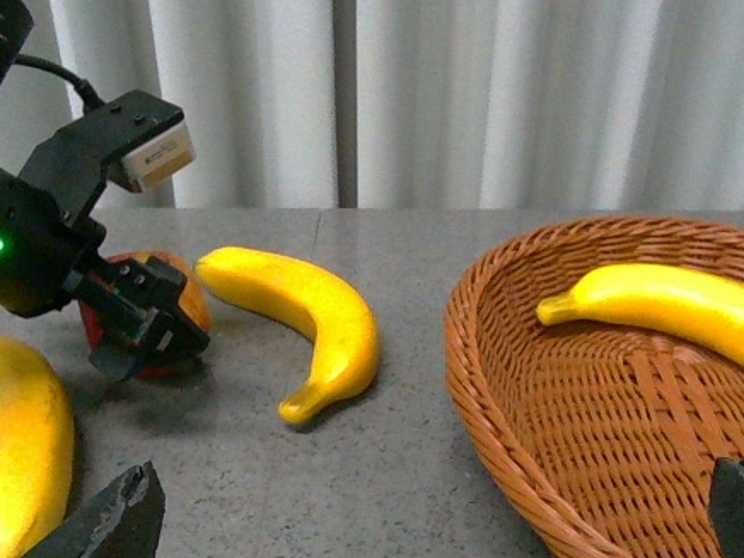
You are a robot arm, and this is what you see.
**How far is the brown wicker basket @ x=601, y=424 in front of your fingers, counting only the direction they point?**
It's 19.4 cm.

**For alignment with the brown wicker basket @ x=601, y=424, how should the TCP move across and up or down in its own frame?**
It's 11.2 cm to the right and 14.3 cm down.

